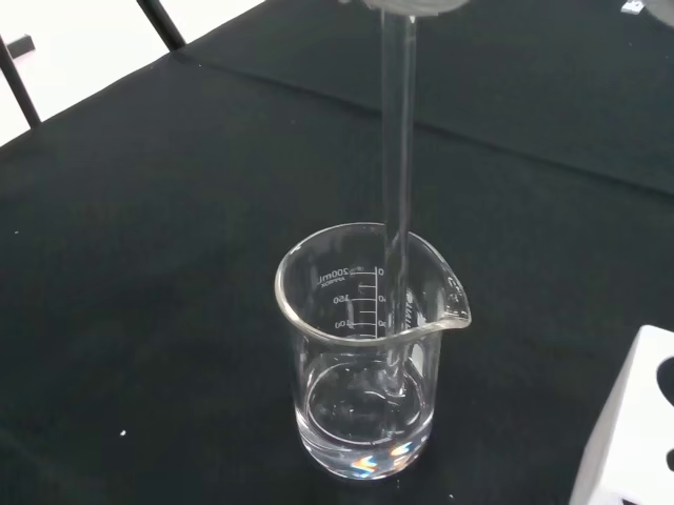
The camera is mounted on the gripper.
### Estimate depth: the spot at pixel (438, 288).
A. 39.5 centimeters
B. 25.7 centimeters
B

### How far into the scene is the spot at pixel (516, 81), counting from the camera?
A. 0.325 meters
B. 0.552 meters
B

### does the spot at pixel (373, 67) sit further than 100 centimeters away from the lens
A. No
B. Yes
A

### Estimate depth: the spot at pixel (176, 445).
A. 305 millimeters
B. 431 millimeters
A

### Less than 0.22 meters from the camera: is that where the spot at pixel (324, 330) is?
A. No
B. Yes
A

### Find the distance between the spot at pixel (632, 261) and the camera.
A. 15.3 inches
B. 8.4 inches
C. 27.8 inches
A

